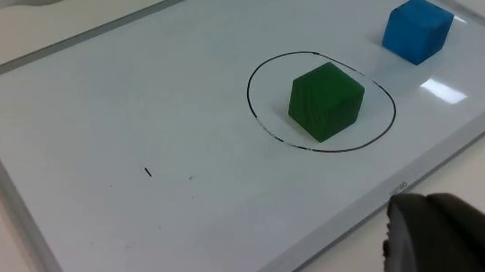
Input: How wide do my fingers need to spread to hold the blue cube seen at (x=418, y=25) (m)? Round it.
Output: 0.07 m
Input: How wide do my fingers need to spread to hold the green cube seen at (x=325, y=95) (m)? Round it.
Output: 0.07 m
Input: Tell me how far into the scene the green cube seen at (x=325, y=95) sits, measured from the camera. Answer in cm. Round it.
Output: 51 cm
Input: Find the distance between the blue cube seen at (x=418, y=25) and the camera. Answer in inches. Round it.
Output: 23 in
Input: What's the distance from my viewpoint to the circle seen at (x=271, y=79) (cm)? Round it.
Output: 60 cm
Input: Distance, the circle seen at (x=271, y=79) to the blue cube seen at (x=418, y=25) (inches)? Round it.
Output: 6 in
